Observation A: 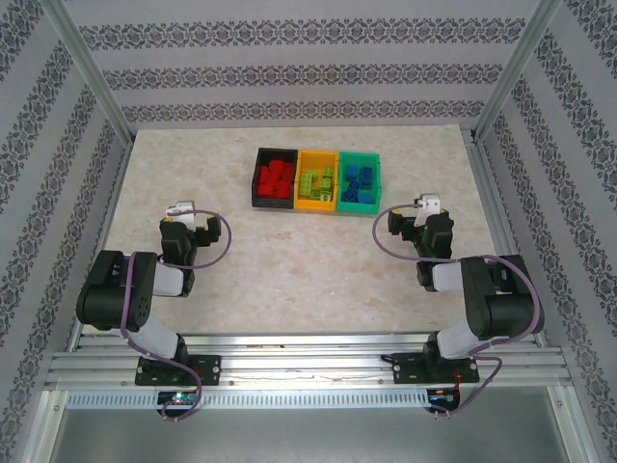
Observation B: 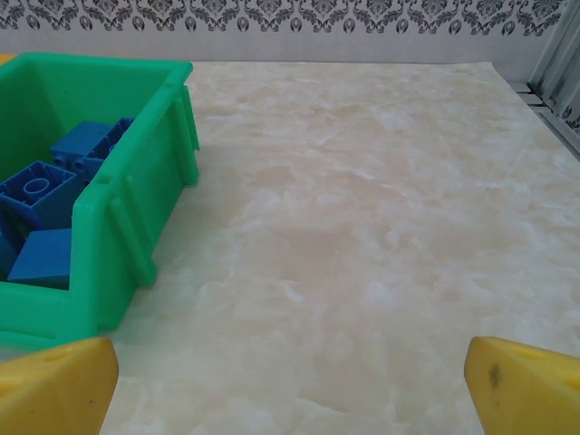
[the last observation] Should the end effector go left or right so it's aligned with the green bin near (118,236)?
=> From what I can see, left.
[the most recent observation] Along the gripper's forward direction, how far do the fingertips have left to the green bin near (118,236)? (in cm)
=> Estimated 7.5 cm.
